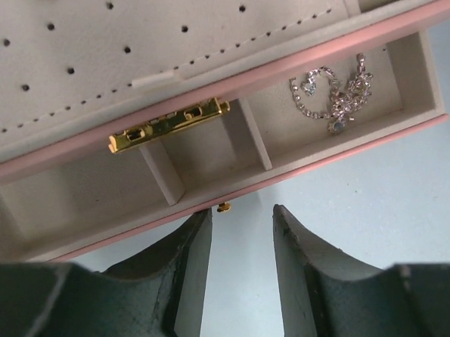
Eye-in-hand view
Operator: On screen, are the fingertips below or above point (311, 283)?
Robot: Above
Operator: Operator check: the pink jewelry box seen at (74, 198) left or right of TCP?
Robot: Left
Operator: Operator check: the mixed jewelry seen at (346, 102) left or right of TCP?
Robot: Right
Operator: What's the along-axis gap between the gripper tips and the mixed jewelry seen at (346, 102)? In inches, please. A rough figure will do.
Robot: 2 in
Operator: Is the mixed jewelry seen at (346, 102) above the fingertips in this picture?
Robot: Yes
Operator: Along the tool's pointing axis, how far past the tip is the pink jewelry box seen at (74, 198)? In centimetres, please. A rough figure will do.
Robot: 1 cm
